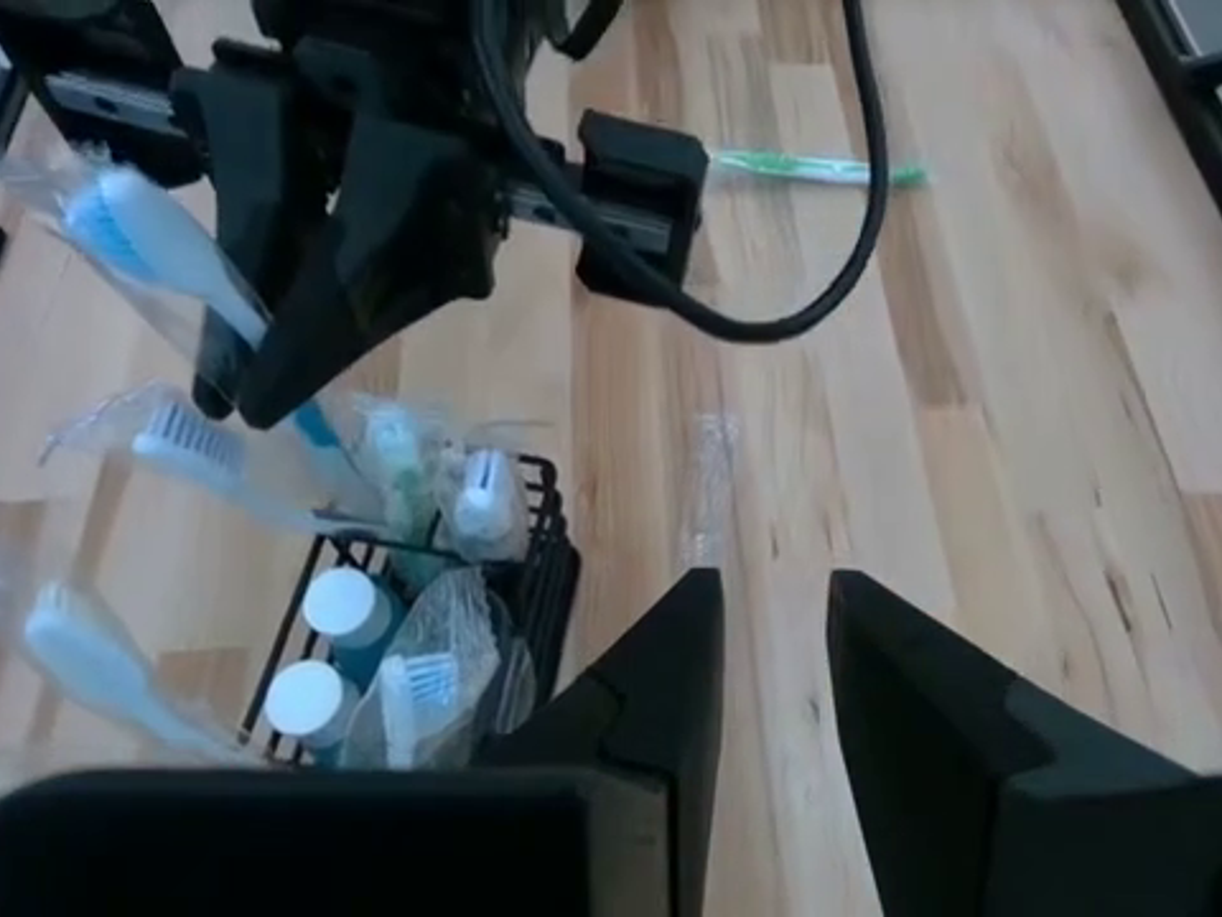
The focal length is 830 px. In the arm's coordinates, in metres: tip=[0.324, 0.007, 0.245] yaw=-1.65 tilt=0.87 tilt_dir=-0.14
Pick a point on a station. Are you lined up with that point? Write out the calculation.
Station: pixel (431, 640)
Where the gripper would land, going straight down: (678, 816)
Gap right in the image ≈ -0.059 m
Gap up in the image ≈ 0.011 m
Image right, in the arm's axes = (cos(yaw), sin(yaw)) = (cos(-1.65), sin(-1.65)) = (-0.079, -0.997)
Image up, in the arm's axes = (-sin(yaw), cos(yaw)) = (0.997, -0.079)
Move = gap right × image right + gap up × image up = -0.059 × (-0.079, -0.997) + 0.011 × (0.997, -0.079) = (0.016, 0.058) m
Goal = tip + move = (0.324, 0.007) + (0.016, 0.058) = (0.340, 0.065) m
Length of the move = √(0.016² + 0.058²) = 0.060 m
Lined up (within 0.02 m)? 0.060 ≥ 0.02, so no
